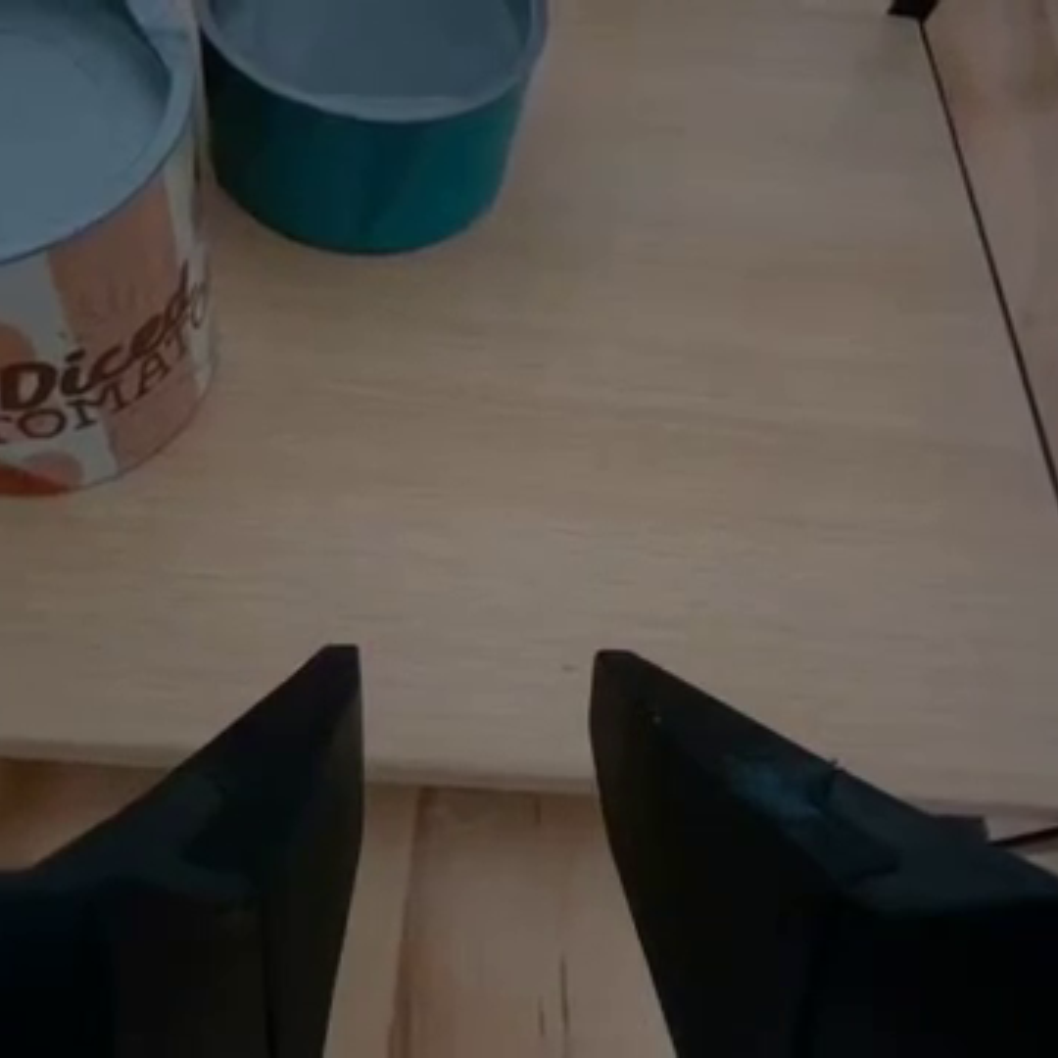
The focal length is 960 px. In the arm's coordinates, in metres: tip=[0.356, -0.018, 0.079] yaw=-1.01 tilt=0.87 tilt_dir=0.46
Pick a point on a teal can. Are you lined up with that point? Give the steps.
Teal can: at (357, 107)
Spot straight below the gripper: (416, 854)
Error right in the image ≈ -0.018 m
Error up in the image ≈ 0.108 m
Image right, in the arm's axes = (cos(yaw), sin(yaw)) = (cos(-1.01), sin(-1.01)) = (0.532, -0.847)
Image up, in the arm's axes = (-sin(yaw), cos(yaw)) = (0.847, 0.532)
Move = error right · image right + error up · image up = -0.018 · (0.532, -0.847) + 0.108 · (0.847, 0.532) = (0.082, 0.073) m
Goal = tip + move = (0.356, -0.018) + (0.082, 0.073) = (0.438, 0.055) m
Distance to move = √(0.082² + 0.073²) = 0.110 m
Lined up (within 0.02 m)? 0.110 ≥ 0.02, so no
